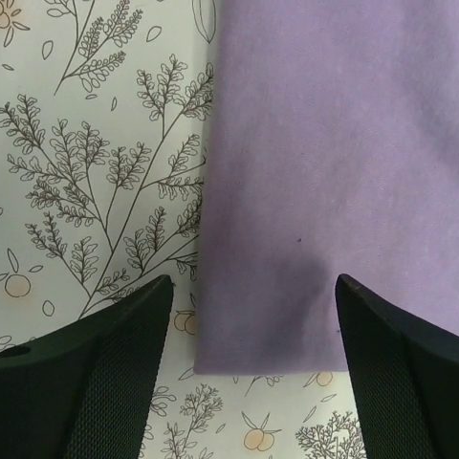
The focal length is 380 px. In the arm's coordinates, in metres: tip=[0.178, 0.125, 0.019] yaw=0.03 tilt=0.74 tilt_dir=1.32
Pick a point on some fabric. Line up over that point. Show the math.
Fabric: at (385, 145)
Going straight down, the gripper lands at: (252, 282)
Error right in the image ≈ 0.055 m
Error up in the image ≈ 0.053 m
Image right, in the arm's axes = (cos(yaw), sin(yaw)) = (cos(0.03), sin(0.03)) = (1.000, 0.030)
Image up, in the arm's axes = (-sin(yaw), cos(yaw)) = (-0.030, 1.000)
Move = error right × image right + error up × image up = 0.055 × (1.000, 0.030) + 0.053 × (-0.030, 1.000) = (0.053, 0.055) m
Target = tip + move = (0.178, 0.125) + (0.053, 0.055) = (0.231, 0.180) m
Distance to move = √(0.053² + 0.055²) = 0.076 m
Lined up to begin with (within 0.02 m)? 0.076 ≥ 0.02, so no
